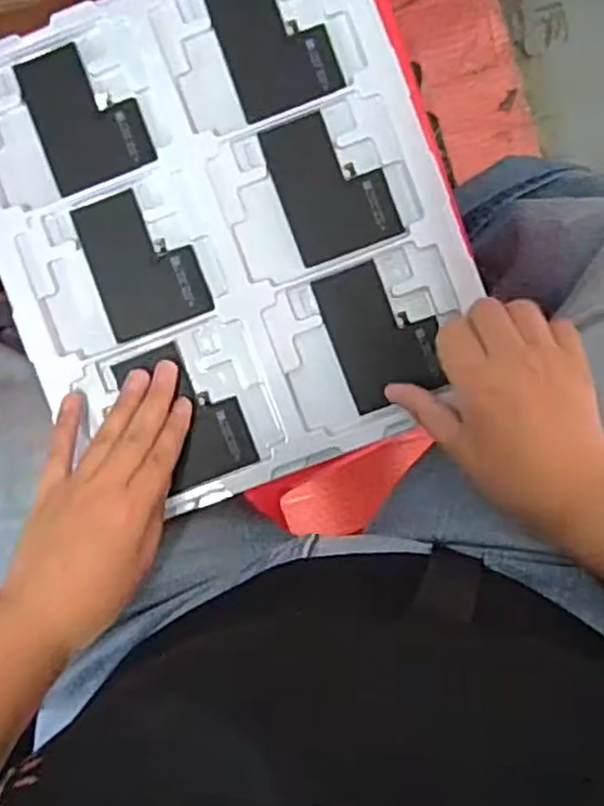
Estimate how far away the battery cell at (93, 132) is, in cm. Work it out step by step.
Edges: (57, 48), (111, 180)
Physical span ~ 9.0 cm
Span in pixels = sqrt((111 - 57)**2 + (180 - 48)**2) = 143 px
Focal length ~ 720 px
Depth = focal length * physical span / span in pixels = 720 * 9.0 / 143 = 45.3 cm
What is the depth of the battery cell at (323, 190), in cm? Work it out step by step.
Edges: (304, 116), (355, 251)
Physical span ~ 9.1 cm
Span in pixels = sqrt((355 - 304)**2 + (251 - 116)**2) = 144 px
Depth = focal length * physical span / span in pixels = 720 * 9.1 / 144 = 45.5 cm
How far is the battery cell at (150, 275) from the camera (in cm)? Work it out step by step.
Edges: (117, 193), (168, 328)
Physical span ~ 9.1 cm
Span in pixels = sqrt((168 - 117)**2 + (328 - 193)**2) = 144 px
Depth = focal length * physical span / span in pixels = 720 * 9.1 / 144 = 45.5 cm
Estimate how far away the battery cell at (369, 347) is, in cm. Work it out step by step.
Edges: (336, 273), (386, 407)
Physical span ~ 9.0 cm
Span in pixels = sqrt((386 - 336)**2 + (407 - 273)**2) = 143 px
Depth = focal length * physical span / span in pixels = 720 * 9.0 / 143 = 45.3 cm
